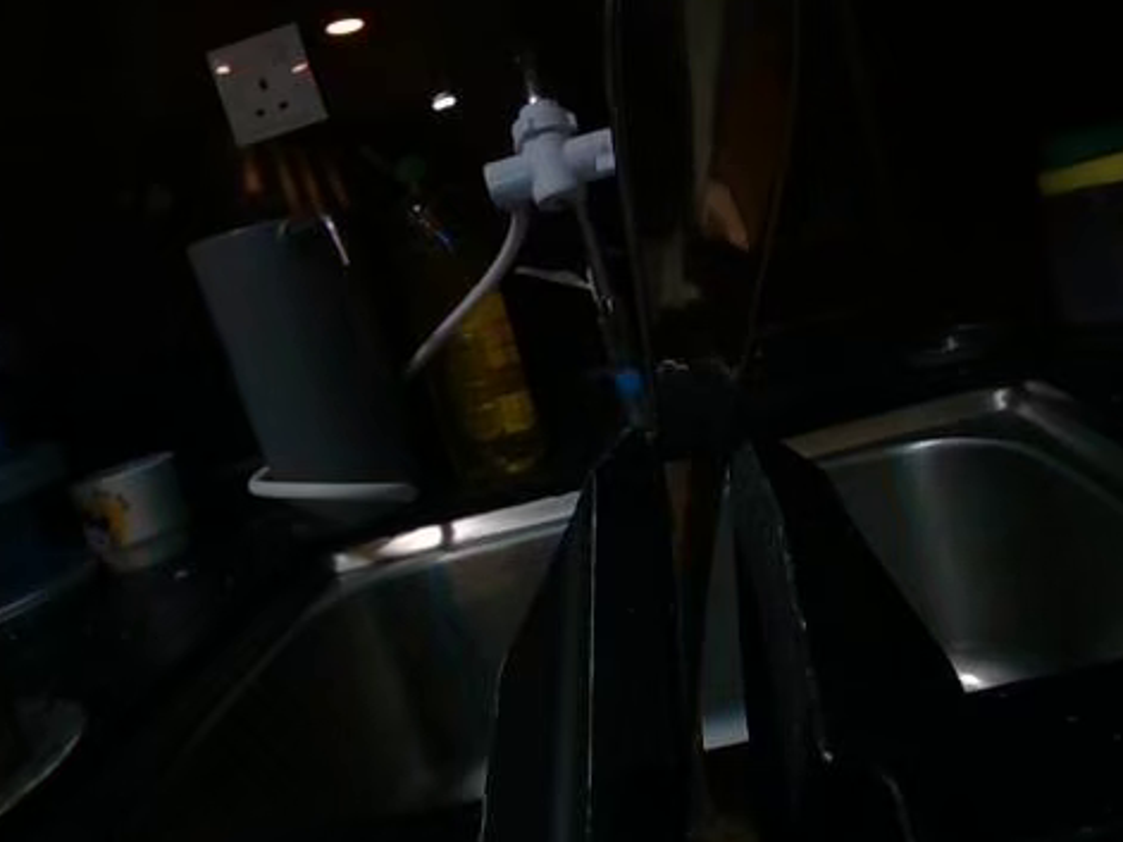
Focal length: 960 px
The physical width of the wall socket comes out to 3 in.
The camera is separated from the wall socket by 31 in.
